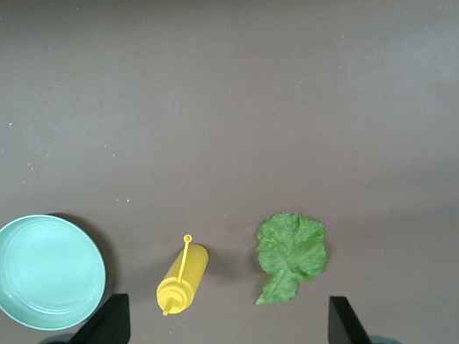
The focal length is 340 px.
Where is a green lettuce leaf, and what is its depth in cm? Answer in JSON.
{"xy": [291, 254], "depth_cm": 55.5}
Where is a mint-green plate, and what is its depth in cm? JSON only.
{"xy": [45, 273], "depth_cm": 57.3}
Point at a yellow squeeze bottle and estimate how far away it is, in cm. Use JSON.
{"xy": [182, 278], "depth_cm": 43.9}
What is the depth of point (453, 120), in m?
0.535
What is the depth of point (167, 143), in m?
0.546
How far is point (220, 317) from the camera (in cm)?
58.5
